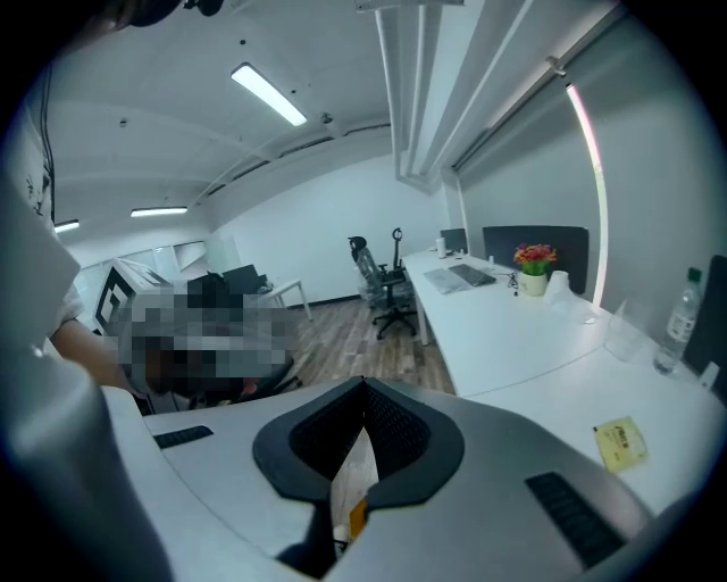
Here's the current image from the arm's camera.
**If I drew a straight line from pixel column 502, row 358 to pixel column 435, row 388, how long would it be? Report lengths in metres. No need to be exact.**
approx 0.94 metres

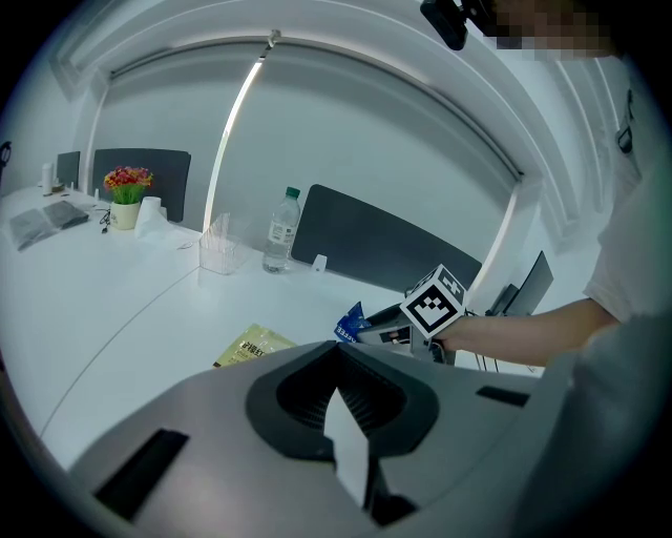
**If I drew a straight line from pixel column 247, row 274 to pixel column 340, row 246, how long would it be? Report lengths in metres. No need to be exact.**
approx 0.28 metres

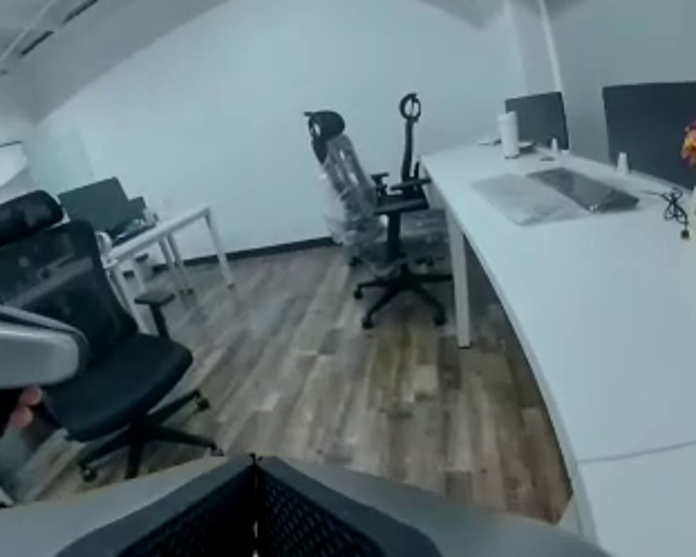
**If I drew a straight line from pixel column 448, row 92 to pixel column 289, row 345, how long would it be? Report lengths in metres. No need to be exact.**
approx 2.32 metres

